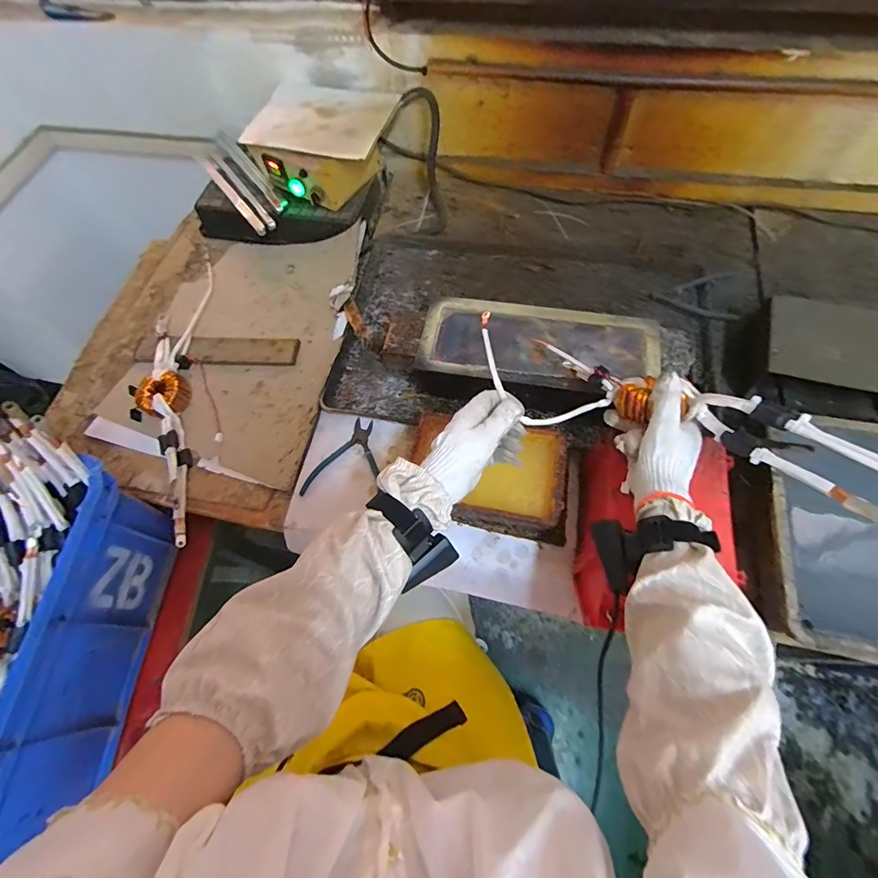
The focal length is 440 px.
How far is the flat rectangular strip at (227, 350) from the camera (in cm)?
78.1
